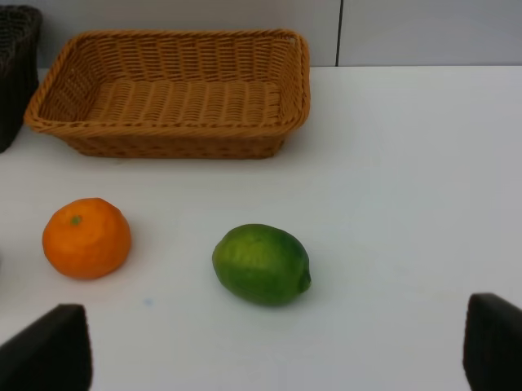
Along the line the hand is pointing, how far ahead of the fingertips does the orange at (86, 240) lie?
about 275 millimeters
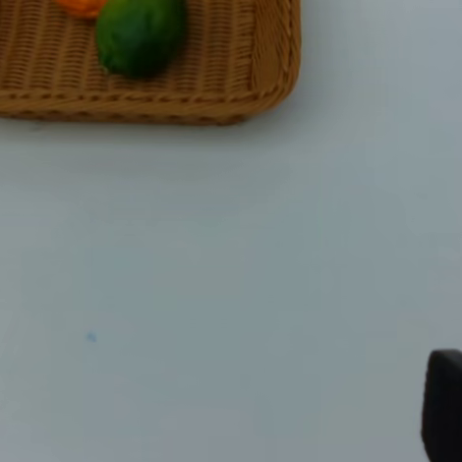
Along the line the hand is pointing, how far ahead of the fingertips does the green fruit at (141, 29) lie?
about 377 millimeters
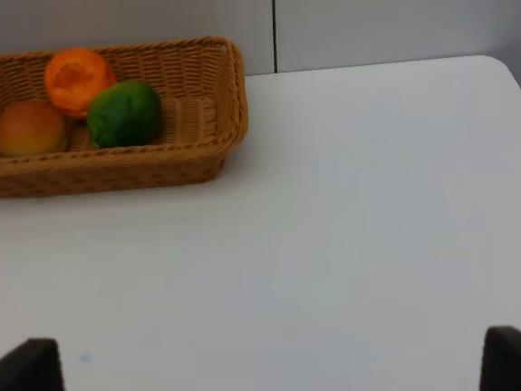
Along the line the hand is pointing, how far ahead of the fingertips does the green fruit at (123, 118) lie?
about 424 millimeters
